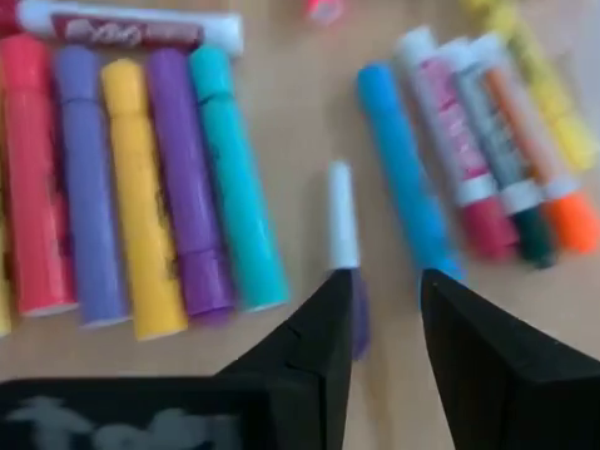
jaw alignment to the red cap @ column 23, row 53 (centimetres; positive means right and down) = -15.1, -6.4
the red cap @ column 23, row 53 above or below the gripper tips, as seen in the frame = above
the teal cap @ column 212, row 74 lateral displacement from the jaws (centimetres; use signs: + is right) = -7.5
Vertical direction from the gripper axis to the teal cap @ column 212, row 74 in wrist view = up
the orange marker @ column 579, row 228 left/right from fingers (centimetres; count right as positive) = 9.1
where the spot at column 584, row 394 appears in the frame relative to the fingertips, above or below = below
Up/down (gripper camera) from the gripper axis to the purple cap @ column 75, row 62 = up
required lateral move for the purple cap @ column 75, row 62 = left
